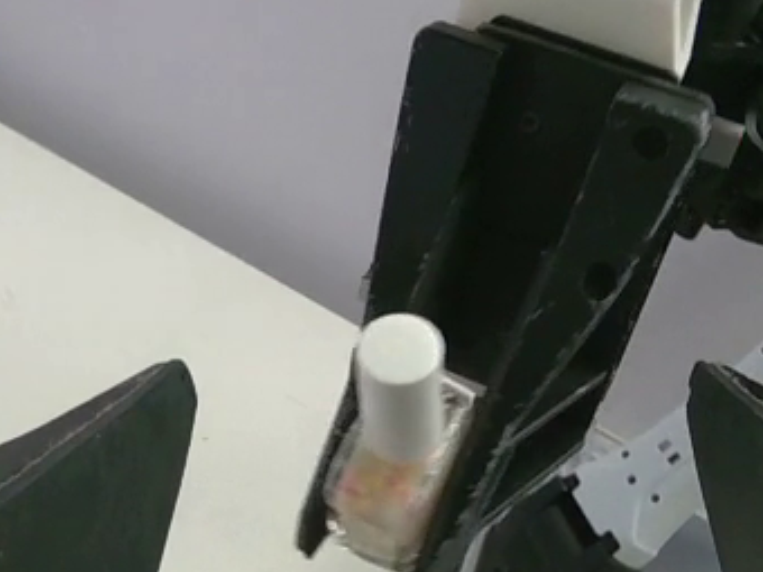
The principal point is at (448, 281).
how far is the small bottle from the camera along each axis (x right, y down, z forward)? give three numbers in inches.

(-0.5, 1.5, 6.9)

